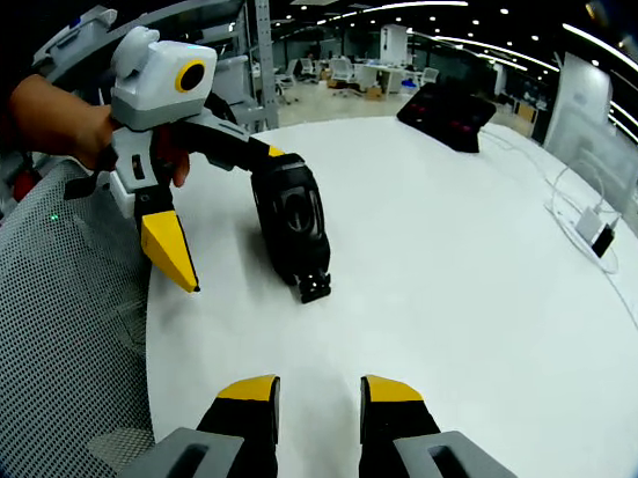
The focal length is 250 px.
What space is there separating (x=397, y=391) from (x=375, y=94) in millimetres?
4065

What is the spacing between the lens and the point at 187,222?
0.27m

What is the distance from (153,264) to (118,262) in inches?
1.72

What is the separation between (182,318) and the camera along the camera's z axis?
177 mm

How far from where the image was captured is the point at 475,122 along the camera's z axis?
38.9 centimetres

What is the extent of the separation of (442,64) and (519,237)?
554.1 cm

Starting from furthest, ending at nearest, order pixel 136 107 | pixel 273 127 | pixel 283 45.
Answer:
pixel 283 45 → pixel 273 127 → pixel 136 107

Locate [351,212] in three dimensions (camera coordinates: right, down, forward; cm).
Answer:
(3.6, -2.9, 26.7)

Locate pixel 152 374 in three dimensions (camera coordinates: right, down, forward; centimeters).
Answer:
(-13.2, 10.4, 13.8)

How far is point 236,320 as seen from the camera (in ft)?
0.58

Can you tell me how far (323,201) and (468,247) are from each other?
0.558 ft

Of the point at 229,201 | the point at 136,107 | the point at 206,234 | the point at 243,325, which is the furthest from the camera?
the point at 229,201

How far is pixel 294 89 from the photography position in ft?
12.48

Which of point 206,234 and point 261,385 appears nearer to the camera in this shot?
point 261,385

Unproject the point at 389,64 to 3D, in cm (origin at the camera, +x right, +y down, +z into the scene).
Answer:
(135.0, -341.9, 372.8)

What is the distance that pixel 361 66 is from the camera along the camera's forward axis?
3254 millimetres

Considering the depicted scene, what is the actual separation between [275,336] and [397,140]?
1.357 feet

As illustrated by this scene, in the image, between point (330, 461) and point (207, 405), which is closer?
point (330, 461)

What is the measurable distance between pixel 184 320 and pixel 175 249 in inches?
3.37

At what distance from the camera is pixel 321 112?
266.5 centimetres

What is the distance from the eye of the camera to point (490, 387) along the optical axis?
0.12 metres

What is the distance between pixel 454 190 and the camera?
30.2 centimetres

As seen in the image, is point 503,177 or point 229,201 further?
point 503,177
